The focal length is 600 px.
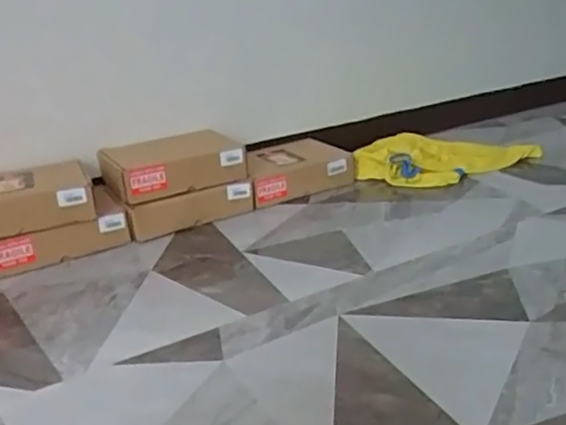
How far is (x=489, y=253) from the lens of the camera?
1.11m

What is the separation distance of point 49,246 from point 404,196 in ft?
2.69

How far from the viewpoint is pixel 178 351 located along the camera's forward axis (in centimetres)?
85.0

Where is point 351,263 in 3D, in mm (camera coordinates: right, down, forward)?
(123, 92, 1083)

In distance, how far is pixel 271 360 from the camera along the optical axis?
822mm

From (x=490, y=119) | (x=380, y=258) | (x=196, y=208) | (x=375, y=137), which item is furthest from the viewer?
(x=490, y=119)

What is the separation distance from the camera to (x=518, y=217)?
1270 millimetres

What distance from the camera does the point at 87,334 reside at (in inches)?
35.57

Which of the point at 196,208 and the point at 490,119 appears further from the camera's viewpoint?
the point at 490,119

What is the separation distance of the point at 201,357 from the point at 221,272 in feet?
0.87

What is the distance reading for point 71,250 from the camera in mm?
1165

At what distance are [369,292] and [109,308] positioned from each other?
17.27 inches

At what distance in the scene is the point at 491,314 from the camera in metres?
0.90

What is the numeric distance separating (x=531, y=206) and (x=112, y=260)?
0.90m

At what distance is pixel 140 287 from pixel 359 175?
0.73 metres

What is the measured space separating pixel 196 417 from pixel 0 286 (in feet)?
1.87

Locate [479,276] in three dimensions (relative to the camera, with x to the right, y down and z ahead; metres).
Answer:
(0.332, 0.109, 1.016)

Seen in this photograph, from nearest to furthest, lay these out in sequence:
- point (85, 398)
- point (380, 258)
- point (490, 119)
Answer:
point (85, 398), point (380, 258), point (490, 119)

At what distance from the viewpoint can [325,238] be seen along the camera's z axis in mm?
1221

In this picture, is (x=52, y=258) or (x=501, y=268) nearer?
(x=501, y=268)

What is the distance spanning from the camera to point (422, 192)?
1.47m

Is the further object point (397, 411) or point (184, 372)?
point (184, 372)

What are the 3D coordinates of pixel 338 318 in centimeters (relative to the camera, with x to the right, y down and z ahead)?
(8.5, 16.2, 91.3)
